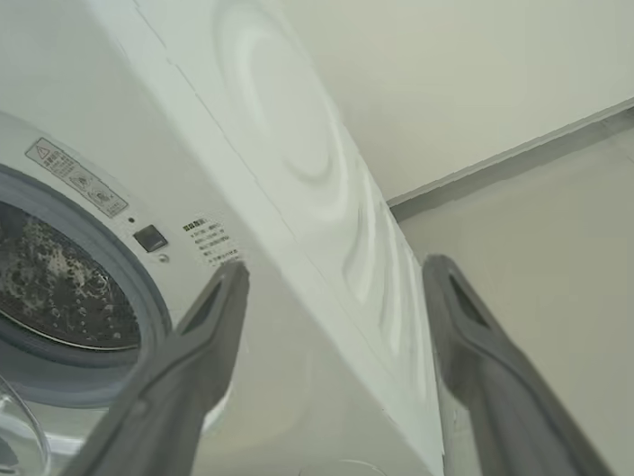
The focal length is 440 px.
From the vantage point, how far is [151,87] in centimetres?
28.5

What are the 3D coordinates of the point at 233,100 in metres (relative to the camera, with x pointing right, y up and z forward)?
(-0.071, 0.116, 0.376)

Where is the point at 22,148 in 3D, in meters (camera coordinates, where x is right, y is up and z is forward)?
(-0.220, 0.067, 0.339)

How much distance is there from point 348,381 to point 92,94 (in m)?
0.32

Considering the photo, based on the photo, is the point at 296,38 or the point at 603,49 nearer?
the point at 296,38

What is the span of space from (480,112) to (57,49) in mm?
818

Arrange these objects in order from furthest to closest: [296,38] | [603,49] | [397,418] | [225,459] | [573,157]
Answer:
[573,157] > [603,49] > [296,38] > [225,459] > [397,418]

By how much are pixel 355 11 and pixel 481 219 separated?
0.49 meters

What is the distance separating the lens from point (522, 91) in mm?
873

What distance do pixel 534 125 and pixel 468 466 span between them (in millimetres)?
680

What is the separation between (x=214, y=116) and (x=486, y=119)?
2.406 feet

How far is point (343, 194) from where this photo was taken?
21.85 inches

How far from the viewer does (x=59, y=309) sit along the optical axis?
590 millimetres

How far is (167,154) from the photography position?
0.31 m

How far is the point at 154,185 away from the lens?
0.32 meters

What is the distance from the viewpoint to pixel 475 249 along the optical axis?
87.3 centimetres

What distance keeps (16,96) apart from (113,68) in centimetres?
7.5

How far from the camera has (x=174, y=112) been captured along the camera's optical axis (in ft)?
0.97

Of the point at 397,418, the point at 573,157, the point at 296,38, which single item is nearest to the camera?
the point at 397,418

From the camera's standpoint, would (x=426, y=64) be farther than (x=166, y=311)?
Yes

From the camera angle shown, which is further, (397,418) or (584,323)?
(584,323)

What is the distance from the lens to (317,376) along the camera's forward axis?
0.43 m

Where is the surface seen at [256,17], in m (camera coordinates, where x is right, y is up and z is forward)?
(-0.068, 0.249, 0.497)
